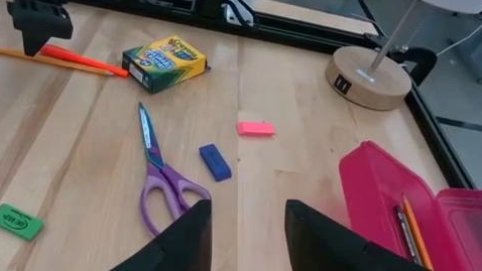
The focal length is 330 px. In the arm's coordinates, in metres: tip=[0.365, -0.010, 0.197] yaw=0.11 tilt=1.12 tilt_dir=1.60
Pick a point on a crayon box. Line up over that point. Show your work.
Crayon box: at (164, 63)
Spot straight below the gripper: below the picture
Error right in the picture: about -0.055 m
Error up in the picture: about 0.346 m
Picture right, in the arm's axes = (cos(yaw), sin(yaw)) = (cos(0.11), sin(0.11)) = (0.994, 0.110)
Picture up, in the arm's axes = (-sin(yaw), cos(yaw)) = (-0.110, 0.994)
Move = error right * picture right + error up * picture up = -0.055 * (0.994, 0.110) + 0.346 * (-0.110, 0.994) = (-0.093, 0.338) m
Goal = tip + move = (0.365, -0.010) + (-0.093, 0.338) = (0.272, 0.328) m
Distance to move = sqrt((-0.093)^2 + 0.338^2) = 0.351 m
Lined up to begin with (within 0.02 m)? 0.351 >= 0.02, so no
